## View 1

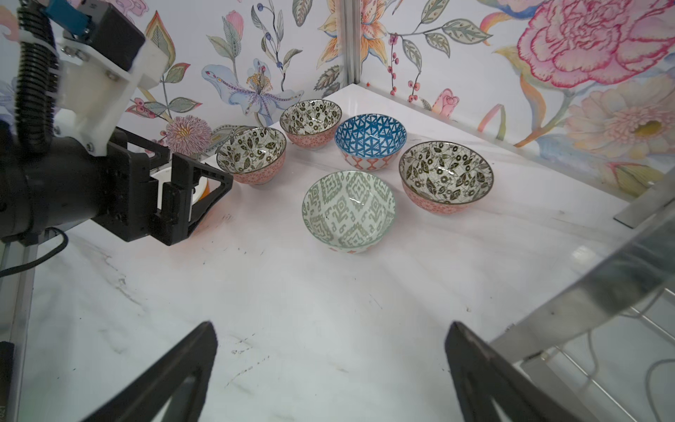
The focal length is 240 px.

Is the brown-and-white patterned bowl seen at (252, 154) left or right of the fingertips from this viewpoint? Left.
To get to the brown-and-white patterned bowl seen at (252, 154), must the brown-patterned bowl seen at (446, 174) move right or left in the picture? Left.
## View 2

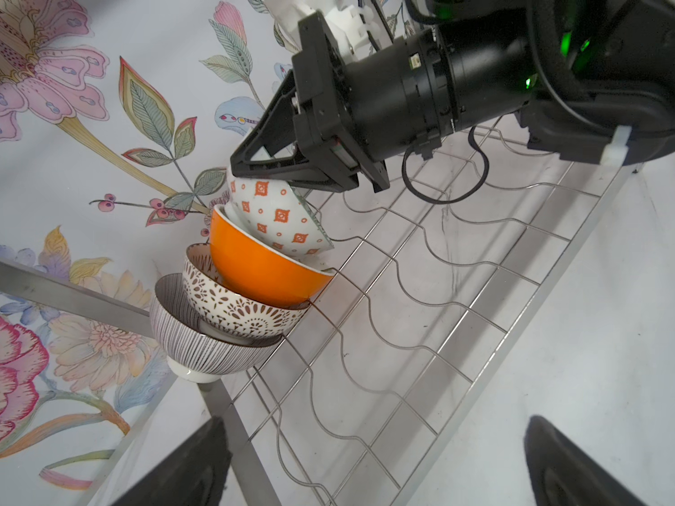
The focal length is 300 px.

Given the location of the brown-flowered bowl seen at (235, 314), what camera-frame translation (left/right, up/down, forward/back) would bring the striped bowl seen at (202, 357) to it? Right: 2.3 centimeters, then up: 3.0 centimeters, then forward: 0.3 centimeters.
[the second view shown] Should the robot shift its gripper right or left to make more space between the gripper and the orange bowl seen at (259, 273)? Right.
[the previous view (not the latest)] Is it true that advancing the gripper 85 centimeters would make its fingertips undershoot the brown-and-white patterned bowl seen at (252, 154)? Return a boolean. False
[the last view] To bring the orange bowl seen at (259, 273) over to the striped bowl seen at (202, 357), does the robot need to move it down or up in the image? Down.
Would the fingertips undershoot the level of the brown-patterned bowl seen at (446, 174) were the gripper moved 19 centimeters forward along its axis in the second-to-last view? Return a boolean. True
